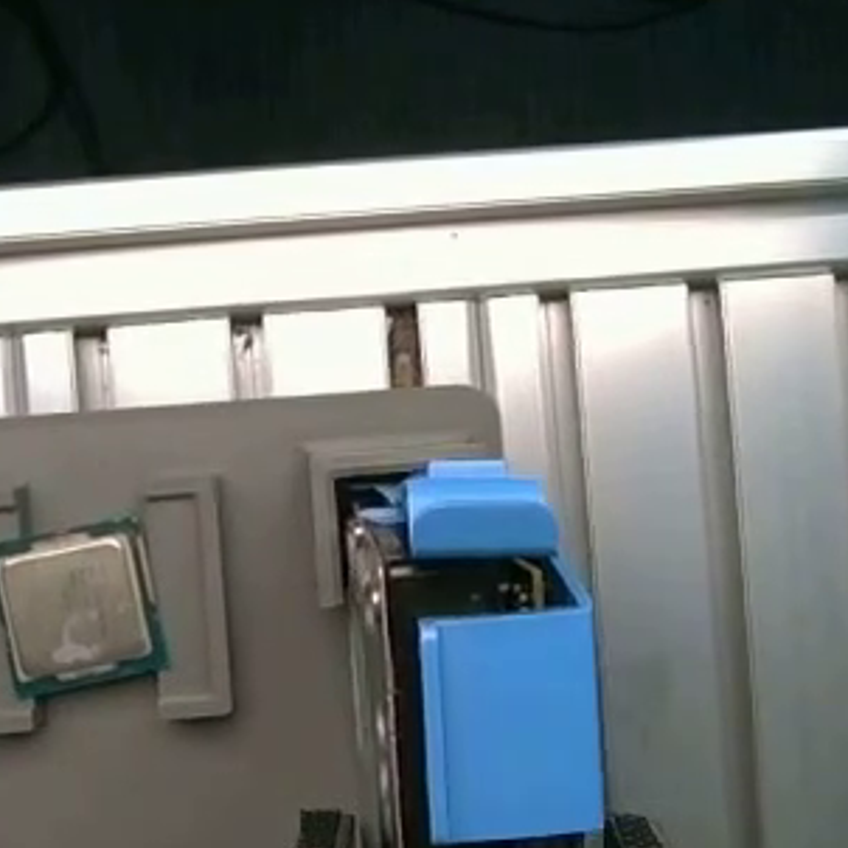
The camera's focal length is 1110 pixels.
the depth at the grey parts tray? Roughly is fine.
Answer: ~11 in.
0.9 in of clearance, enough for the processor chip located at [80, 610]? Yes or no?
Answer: No.
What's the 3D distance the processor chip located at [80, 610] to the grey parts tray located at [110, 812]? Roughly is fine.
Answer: ~2 in.
